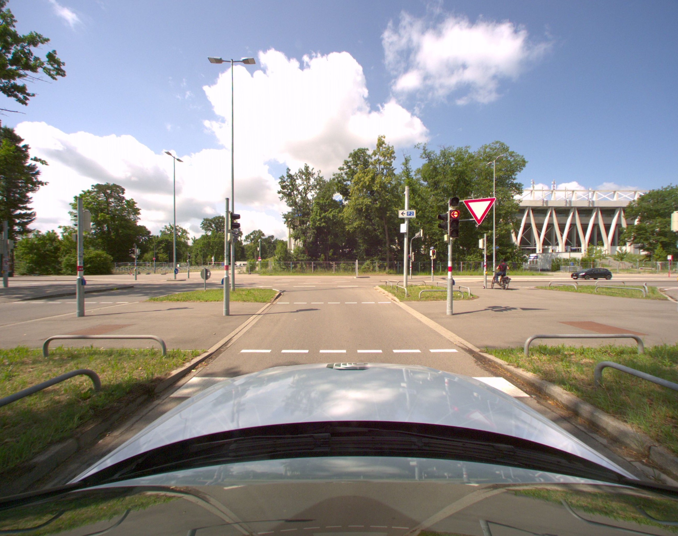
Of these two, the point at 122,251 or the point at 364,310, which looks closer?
the point at 364,310

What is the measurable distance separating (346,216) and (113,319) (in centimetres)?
3674

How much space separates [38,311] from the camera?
8391mm

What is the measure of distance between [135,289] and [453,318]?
18147 mm

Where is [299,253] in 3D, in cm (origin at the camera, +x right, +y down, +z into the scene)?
(-774, -215, 4443)

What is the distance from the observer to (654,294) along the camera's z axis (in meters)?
12.0

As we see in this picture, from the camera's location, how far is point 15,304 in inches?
392

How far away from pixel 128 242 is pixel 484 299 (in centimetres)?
8154

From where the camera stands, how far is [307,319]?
7.21 meters

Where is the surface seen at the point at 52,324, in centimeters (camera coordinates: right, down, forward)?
(-765, 150, 667)

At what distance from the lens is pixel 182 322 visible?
664 cm

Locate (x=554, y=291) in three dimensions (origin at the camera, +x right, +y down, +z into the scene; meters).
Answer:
(11.75, 1.38, 14.15)

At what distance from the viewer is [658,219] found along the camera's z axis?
5620 cm

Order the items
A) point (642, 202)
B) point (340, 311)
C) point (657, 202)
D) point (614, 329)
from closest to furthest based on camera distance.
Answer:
point (614, 329), point (340, 311), point (657, 202), point (642, 202)

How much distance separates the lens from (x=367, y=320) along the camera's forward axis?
710 cm

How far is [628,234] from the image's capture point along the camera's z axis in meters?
60.8

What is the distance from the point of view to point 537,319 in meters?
6.82

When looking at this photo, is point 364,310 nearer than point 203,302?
Yes

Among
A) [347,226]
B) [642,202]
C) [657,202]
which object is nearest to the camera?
[347,226]

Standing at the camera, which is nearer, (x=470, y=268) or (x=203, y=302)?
(x=203, y=302)

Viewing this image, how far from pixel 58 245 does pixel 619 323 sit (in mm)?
61034

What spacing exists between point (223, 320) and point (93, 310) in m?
5.78

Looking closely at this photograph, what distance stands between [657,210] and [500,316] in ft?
303
